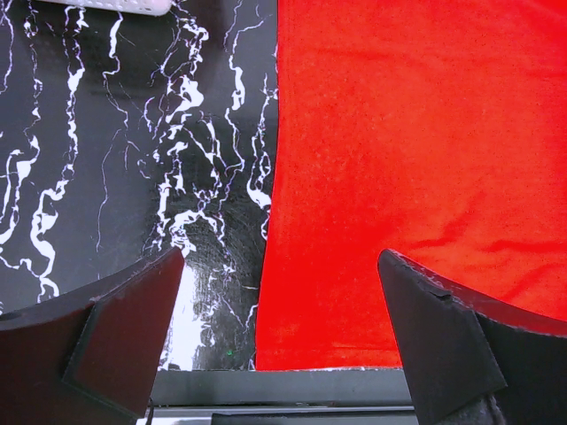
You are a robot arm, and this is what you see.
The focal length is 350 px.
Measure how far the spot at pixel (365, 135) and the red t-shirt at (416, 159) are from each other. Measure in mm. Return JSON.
{"answer_mm": 65}
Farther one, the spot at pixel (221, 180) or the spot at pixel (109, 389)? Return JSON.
{"answer": "spot at pixel (221, 180)"}
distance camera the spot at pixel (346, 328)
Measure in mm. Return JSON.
{"answer_mm": 353}
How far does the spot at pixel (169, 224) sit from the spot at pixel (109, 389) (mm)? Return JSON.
{"answer_mm": 277}
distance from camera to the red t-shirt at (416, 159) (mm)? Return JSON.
{"answer_mm": 392}
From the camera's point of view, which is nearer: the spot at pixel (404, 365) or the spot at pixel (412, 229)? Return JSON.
{"answer": "spot at pixel (404, 365)"}
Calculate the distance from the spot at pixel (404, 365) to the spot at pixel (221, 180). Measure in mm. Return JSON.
{"answer_mm": 284}
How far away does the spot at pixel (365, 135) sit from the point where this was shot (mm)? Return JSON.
{"answer_mm": 392}
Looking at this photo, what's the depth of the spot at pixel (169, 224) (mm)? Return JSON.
{"answer_mm": 355}
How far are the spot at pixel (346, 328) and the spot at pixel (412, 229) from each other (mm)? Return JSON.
{"answer_mm": 128}
